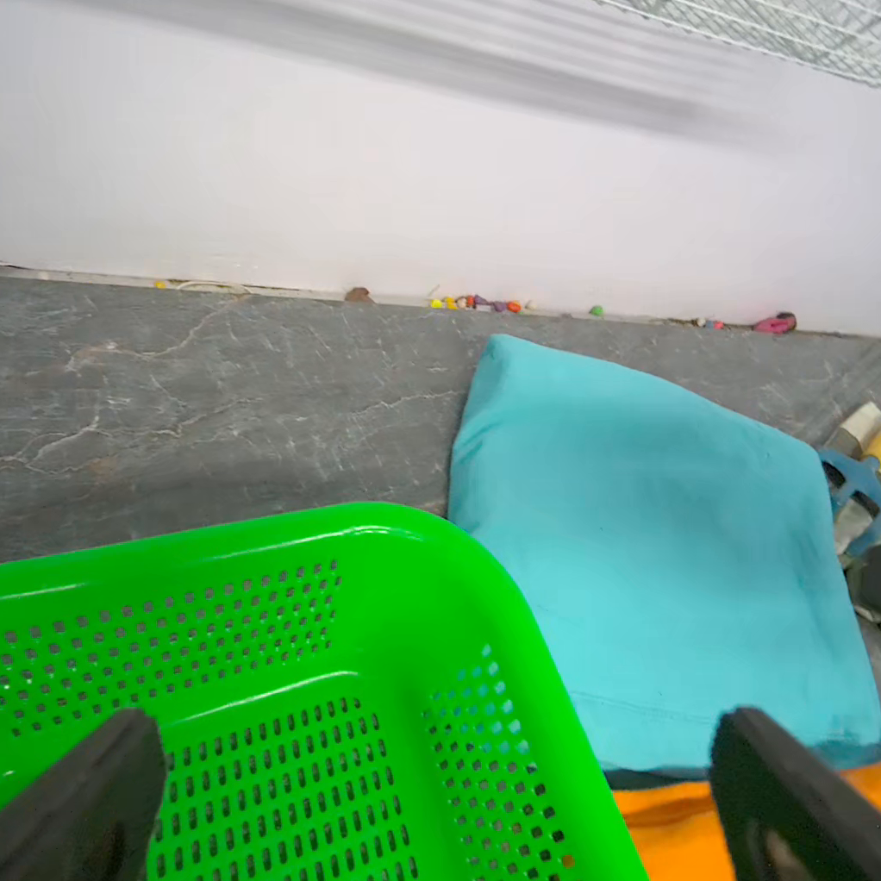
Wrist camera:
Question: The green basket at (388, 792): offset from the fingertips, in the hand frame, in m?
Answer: That's 0.018 meters to the left, 0.183 meters down and 0.104 meters forward.

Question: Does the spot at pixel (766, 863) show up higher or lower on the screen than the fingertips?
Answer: In the image, the spot at pixel (766, 863) appears lower than the fingertips.

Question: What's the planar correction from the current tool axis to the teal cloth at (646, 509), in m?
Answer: The alignment correction needed for the teal cloth at (646, 509) in the gripper's own frame is 0.146 meters to the right and 0.139 meters down.

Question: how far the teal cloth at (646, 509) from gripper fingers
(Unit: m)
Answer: approx 0.322 meters

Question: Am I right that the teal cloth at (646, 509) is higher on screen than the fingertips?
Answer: Yes.

